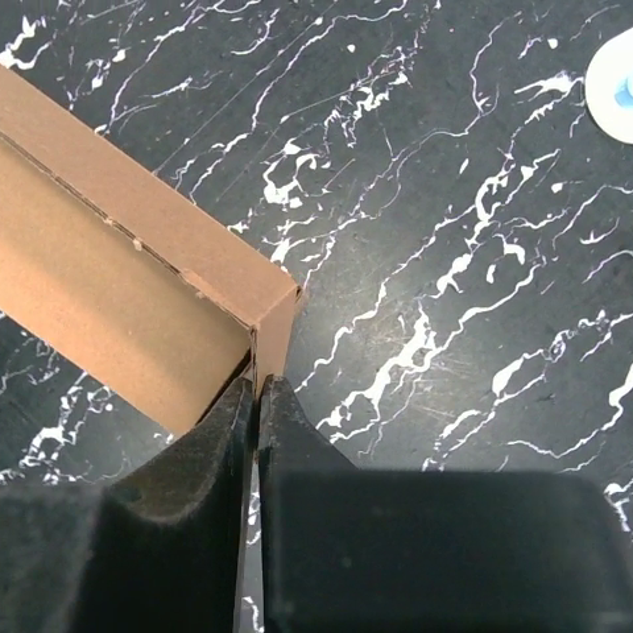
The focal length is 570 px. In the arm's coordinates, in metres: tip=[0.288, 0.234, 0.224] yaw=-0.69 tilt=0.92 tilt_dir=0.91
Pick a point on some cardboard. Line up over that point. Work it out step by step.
Cardboard: pixel (24, 205)
Where the gripper would land: (287, 365)
Error right in the image ≈ -0.078 m
Error up in the image ≈ 0.058 m
Image right, in the arm's axes = (cos(yaw), sin(yaw)) = (cos(-0.69), sin(-0.69)) = (0.771, -0.637)
Image up, in the arm's axes = (-sin(yaw), cos(yaw)) = (0.637, 0.771)
Move = error right × image right + error up × image up = -0.078 × (0.771, -0.637) + 0.058 × (0.637, 0.771) = (-0.023, 0.094) m
New position = tip + move = (0.288, 0.234) + (-0.023, 0.094) = (0.265, 0.328) m
Length of the move = √((-0.023)² + 0.094²) = 0.097 m
Lined up before moving (within 0.02 m)? 0.097 ≥ 0.02, so no
